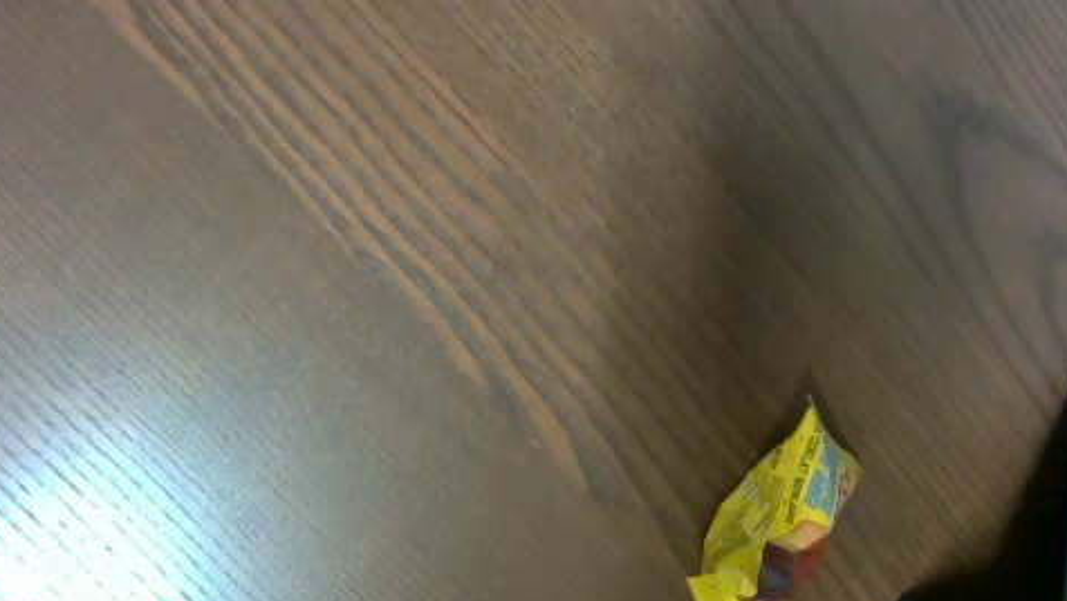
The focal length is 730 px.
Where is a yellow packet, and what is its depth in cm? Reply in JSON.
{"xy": [772, 523], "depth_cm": 30.2}
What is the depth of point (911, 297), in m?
0.348
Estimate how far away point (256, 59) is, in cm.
29.0
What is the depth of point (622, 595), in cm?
32.6
